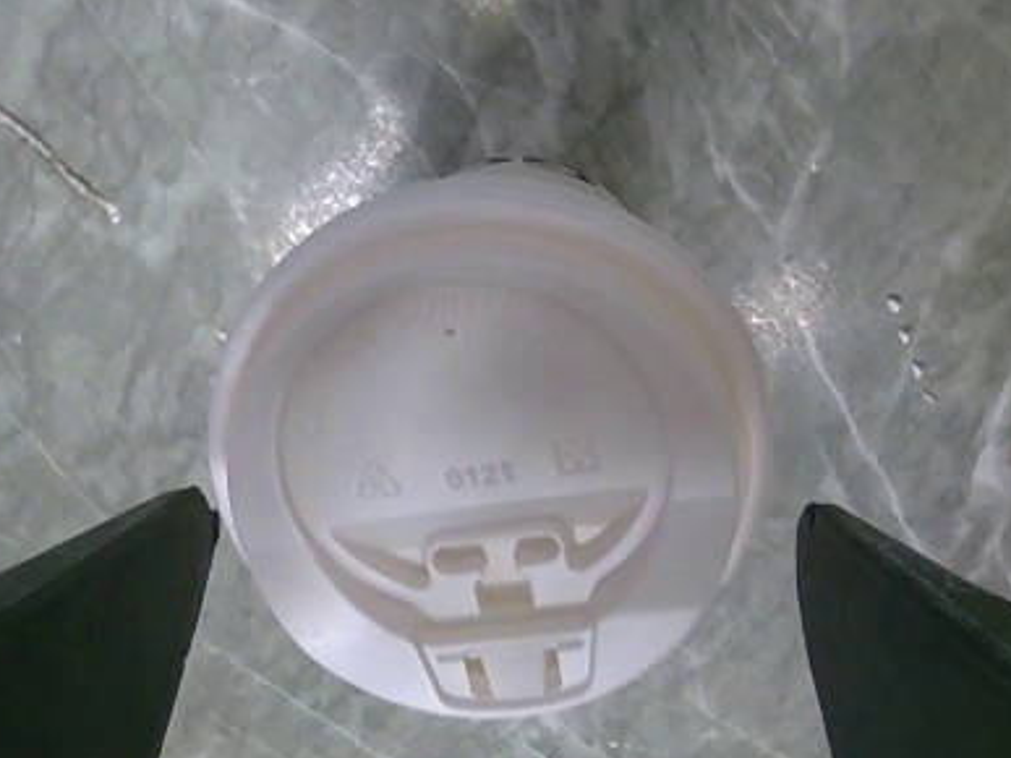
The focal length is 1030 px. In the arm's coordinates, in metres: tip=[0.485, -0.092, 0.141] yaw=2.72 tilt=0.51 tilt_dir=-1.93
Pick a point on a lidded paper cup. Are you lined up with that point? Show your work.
Lidded paper cup: pixel (492, 484)
Going straight down, the gripper lands at: (503, 497)
Error right in the image ≈ -0.002 m
Error up in the image ≈ 0.001 m
Image right, in the arm's axes = (cos(yaw), sin(yaw)) = (cos(2.72), sin(2.72)) = (-0.912, 0.409)
Image up, in the arm's axes = (-sin(yaw), cos(yaw)) = (-0.409, -0.912)
Move = error right · image right + error up · image up = -0.002 · (-0.912, 0.409) + 0.001 · (-0.409, -0.912) = (0.001, -0.002) m
New position = tip + move = (0.485, -0.092) + (0.001, -0.002) = (0.486, -0.094) m
Distance to move = √(0.001² + (-0.002)²) = 0.002 m
Lined up (within 0.02 m)? 0.002 < 0.02, so yes
